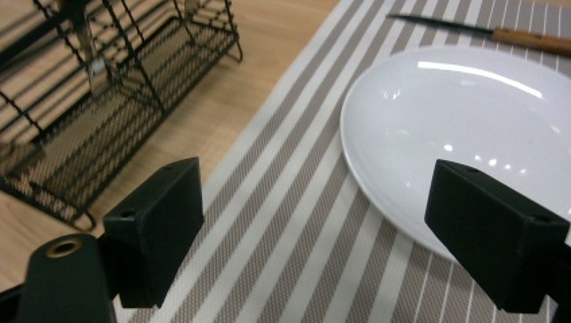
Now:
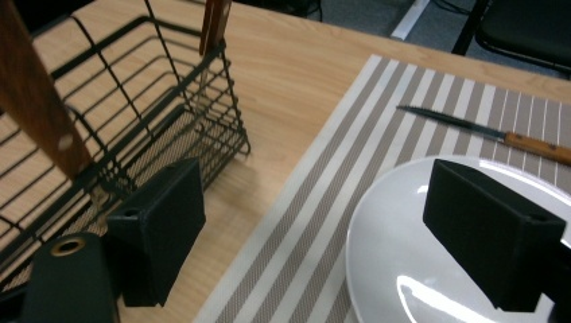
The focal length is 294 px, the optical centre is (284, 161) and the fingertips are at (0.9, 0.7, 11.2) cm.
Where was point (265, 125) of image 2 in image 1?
[256, 37]
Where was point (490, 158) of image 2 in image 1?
[480, 45]
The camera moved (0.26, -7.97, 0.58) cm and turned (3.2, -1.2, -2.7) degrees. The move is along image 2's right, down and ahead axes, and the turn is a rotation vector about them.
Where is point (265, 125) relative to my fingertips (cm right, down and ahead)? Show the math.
Match in image 1: (256, 37)
Lens distortion: small
With the camera's turn undone = (256, 37) rotated by (-3.2, 1.2, 2.7) degrees = (268, 55)
Disparity in y = 55 - 125 = -70 px
Pixels from centre = 55 - 161 = -106 px
Depth = (focal length * move down - pixels from centre * move ahead) / disparity = (294 * (-7.97) - (-106) * 0.58) / (-70) = (-2343.18 - (-61.48)) / (-70) = -2281.7 / (-70) = 32.6 cm
Right of the camera = (x - centre x) * depth / focal length = (265 - 284) * 32.6 / 294 = -2.1 cm
Down from the camera = (y - centre y) * depth / focal length = (125 - 161) * 32.6 / 294 = -4.0 cm
Offset = (right, down, depth) - fingertips = (-2.1, -4.0, 32.6) - (0.9, 0.7, 11.2) = (-3.0, -4.7, 21.4) cm
Between the fingers? no
